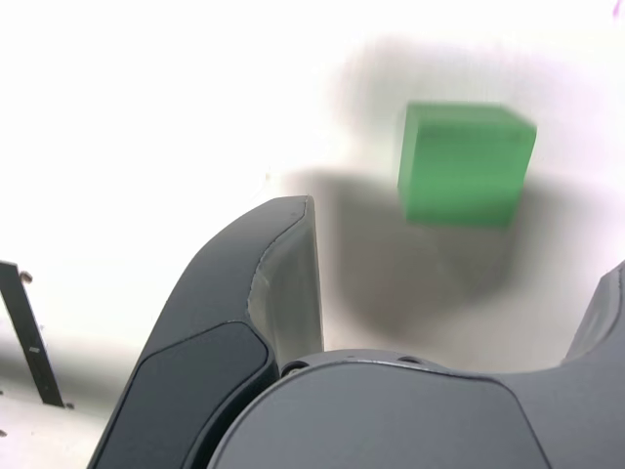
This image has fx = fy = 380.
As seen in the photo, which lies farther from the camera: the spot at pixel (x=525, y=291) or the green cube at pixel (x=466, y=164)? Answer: the spot at pixel (x=525, y=291)
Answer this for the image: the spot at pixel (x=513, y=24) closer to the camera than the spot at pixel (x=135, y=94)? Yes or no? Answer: yes
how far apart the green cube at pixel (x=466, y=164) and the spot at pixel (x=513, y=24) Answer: about 6.2cm
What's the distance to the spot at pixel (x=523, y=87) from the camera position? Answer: about 15.6cm
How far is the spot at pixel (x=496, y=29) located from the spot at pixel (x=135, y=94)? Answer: about 16.0cm
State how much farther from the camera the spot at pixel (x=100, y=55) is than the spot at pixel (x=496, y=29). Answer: about 2.6cm
